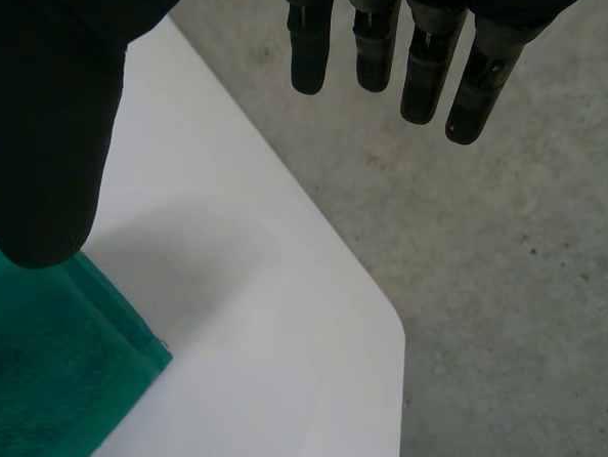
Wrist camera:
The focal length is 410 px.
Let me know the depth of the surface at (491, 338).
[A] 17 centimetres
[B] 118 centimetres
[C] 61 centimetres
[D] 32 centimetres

[C] 61 centimetres

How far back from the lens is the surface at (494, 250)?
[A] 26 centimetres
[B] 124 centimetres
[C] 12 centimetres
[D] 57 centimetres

[D] 57 centimetres

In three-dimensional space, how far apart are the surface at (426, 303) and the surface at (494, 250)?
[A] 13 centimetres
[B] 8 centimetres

[A] 13 centimetres

